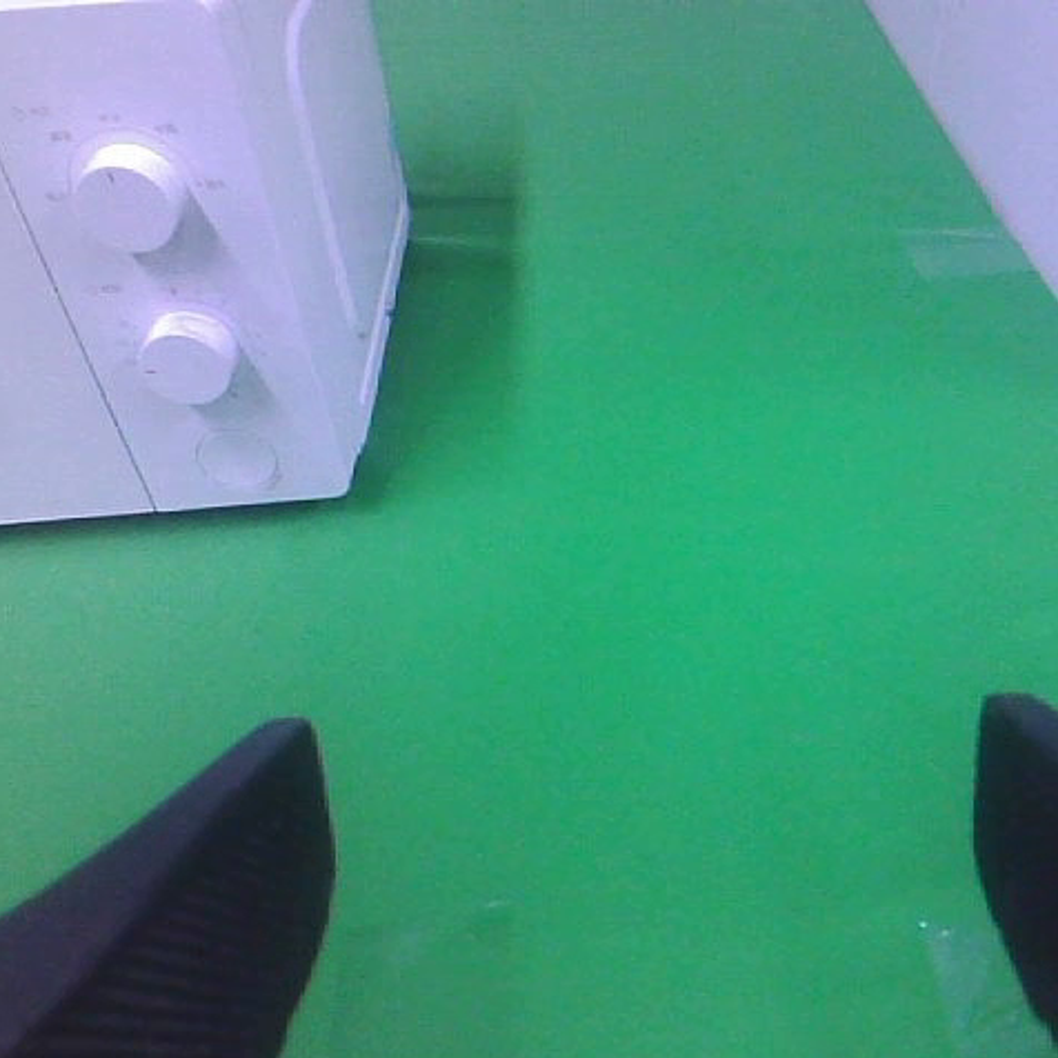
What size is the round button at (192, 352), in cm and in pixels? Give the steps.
Real size ≈ 4.0 cm
Opposite edges: (169, 399), (210, 316)
Size in pixels = √((210 − 169)² + (399 − 316)²) = 93 px
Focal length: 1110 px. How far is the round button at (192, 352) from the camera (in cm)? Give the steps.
Distance = focal length × real size ÷ size in pixels = 1110 × 4.0 ÷ 93 = 47.7 cm
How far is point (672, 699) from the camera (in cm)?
45.3
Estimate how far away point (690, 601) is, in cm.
49.0
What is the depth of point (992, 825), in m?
0.119
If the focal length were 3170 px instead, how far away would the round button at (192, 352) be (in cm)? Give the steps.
Distance = focal length × real size ÷ size in pixels = 3170 × 4.0 ÷ 93 = 136.3 cm
